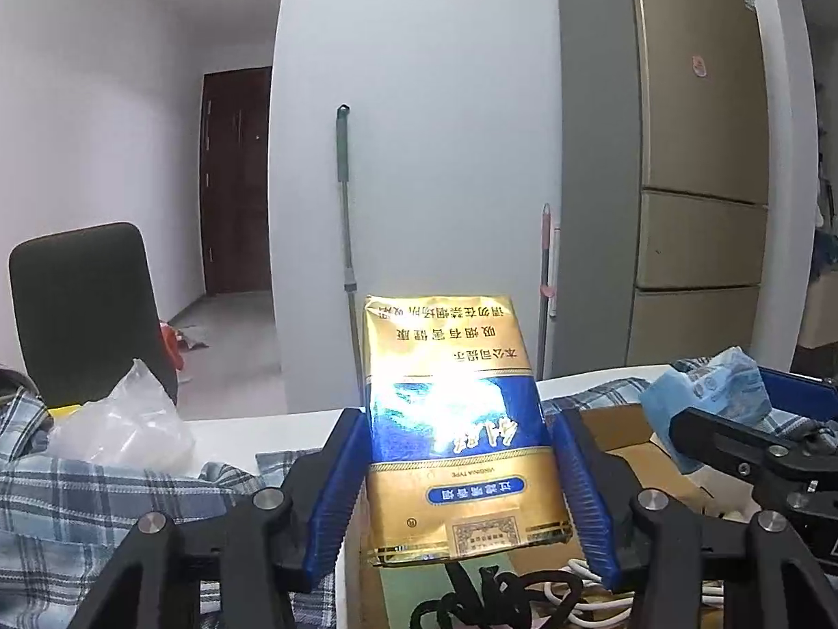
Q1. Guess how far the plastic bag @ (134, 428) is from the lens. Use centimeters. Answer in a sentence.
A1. The depth of the plastic bag @ (134, 428) is 22 centimeters.

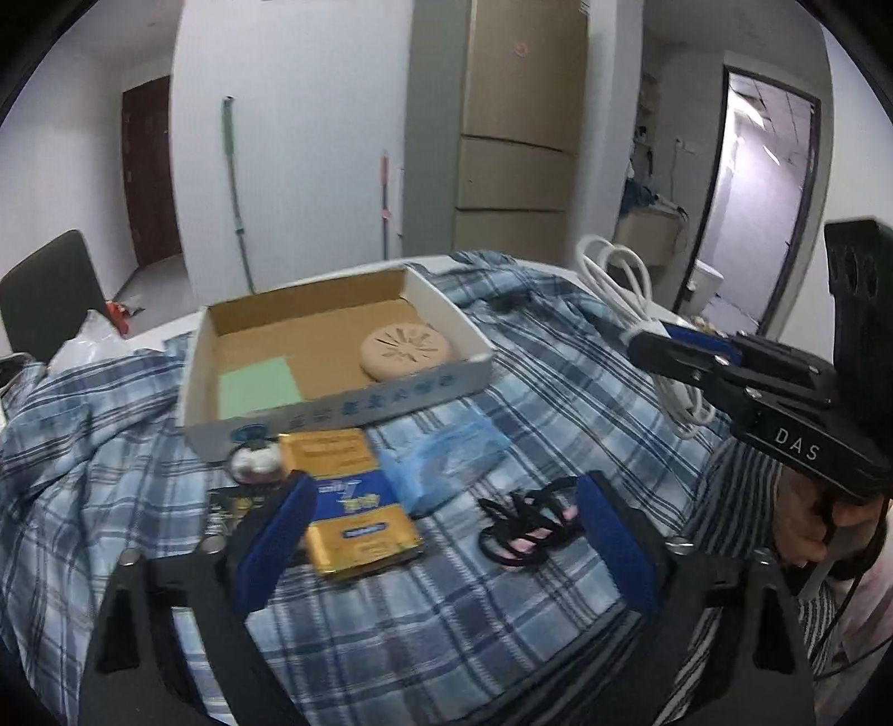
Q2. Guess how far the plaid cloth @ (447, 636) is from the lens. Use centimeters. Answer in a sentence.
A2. The depth of the plaid cloth @ (447, 636) is 13 centimeters.

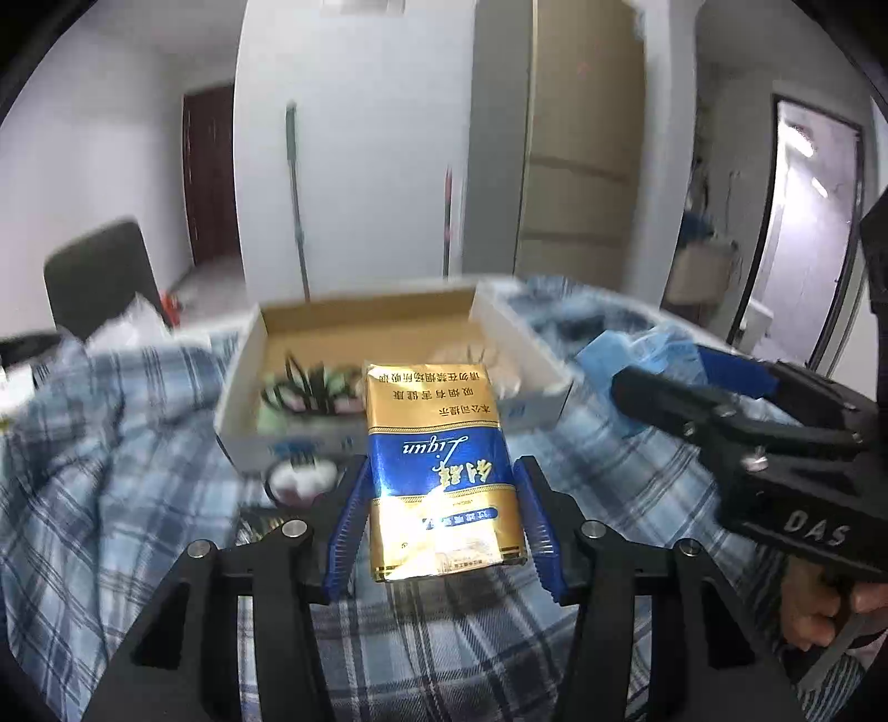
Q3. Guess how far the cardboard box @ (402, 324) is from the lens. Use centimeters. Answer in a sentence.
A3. The depth of the cardboard box @ (402, 324) is 37 centimeters.

